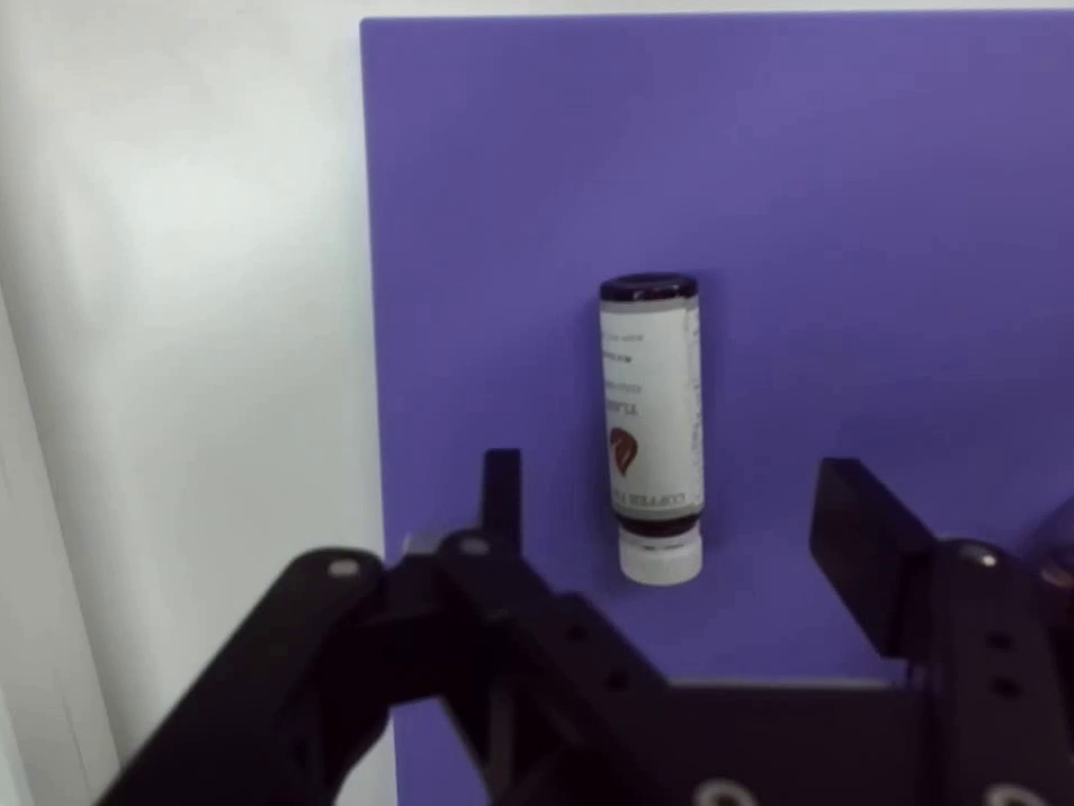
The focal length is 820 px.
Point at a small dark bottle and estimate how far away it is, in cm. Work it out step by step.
Location: (656, 414)
Opposite edges: (647, 275), (662, 586)
Size in the image = √((662 - 647)² + (586 - 275)²) = 311 px
Real size ≈ 8.4 cm
Distance from the camera = focal length · real size / size in the image = 820 · 8.4 / 311 = 22.1 cm
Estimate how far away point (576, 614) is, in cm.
10.0
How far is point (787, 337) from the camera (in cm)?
21.4
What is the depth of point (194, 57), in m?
0.203
